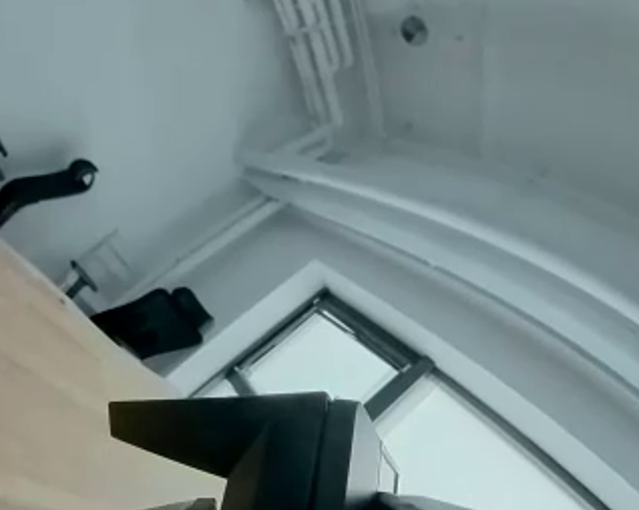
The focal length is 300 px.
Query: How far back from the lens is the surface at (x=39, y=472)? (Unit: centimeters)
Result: roughly 22.6 cm
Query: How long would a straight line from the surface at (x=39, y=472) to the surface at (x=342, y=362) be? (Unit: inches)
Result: roughly 66.4 in
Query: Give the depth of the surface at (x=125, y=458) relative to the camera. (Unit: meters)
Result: roughly 0.416 m
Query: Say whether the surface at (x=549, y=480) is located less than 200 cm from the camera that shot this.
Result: yes
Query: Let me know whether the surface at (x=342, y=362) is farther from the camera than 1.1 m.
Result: yes
